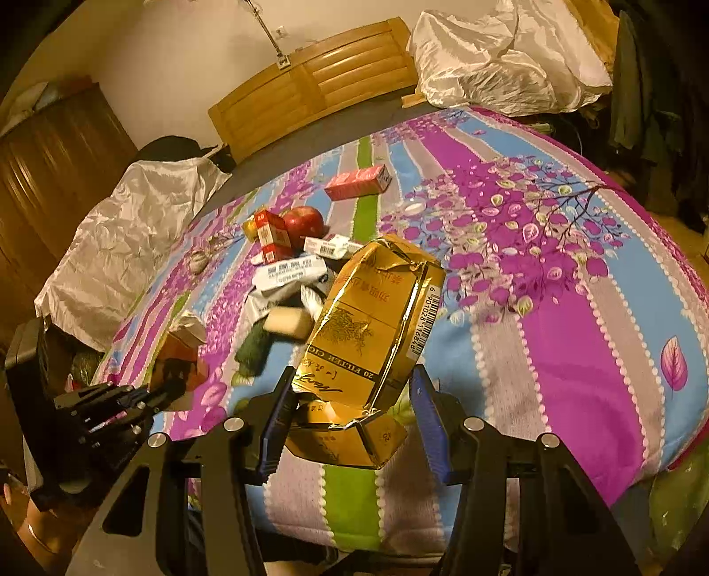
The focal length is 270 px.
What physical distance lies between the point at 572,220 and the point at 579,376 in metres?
0.201

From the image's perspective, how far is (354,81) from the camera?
1.316 metres

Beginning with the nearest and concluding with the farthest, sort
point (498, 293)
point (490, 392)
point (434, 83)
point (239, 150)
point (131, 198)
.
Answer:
point (490, 392) < point (498, 293) < point (434, 83) < point (131, 198) < point (239, 150)

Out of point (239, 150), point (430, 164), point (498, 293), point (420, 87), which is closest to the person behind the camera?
point (498, 293)

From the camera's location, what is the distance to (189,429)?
274 millimetres

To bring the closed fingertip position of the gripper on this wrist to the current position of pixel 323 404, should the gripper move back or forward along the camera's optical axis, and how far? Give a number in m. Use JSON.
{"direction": "back", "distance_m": 0.026}

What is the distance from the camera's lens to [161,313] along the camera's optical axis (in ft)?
1.911

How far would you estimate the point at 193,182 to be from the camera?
134.2 cm

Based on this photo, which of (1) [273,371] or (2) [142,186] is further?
(2) [142,186]

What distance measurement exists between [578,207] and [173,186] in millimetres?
1893

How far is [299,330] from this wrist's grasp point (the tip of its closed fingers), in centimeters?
18.6

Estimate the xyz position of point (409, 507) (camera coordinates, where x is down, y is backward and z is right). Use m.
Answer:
(0.148, -0.152, 0.040)

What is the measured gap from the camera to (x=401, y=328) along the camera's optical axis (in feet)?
0.378

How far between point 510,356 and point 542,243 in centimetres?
14.6

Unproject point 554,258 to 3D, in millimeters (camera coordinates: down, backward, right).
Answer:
(-45, -225, 208)

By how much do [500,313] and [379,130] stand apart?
34.75 inches

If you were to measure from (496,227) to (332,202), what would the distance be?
1.185ft

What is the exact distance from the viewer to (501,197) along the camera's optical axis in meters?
0.321

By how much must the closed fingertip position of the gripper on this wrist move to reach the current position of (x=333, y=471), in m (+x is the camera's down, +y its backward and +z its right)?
(0.101, -0.061, -0.017)

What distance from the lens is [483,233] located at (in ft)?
0.966

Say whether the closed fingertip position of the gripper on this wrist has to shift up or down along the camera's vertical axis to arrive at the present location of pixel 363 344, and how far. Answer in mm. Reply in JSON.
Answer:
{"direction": "up", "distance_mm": 19}

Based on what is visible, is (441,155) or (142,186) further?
(142,186)

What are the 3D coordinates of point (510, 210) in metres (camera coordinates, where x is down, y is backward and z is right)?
(-0.118, -0.297, 0.203)

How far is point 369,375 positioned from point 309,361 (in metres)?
0.025

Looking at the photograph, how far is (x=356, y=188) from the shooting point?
50.3 centimetres

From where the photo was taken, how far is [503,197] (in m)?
0.319

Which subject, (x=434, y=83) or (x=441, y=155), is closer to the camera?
(x=441, y=155)
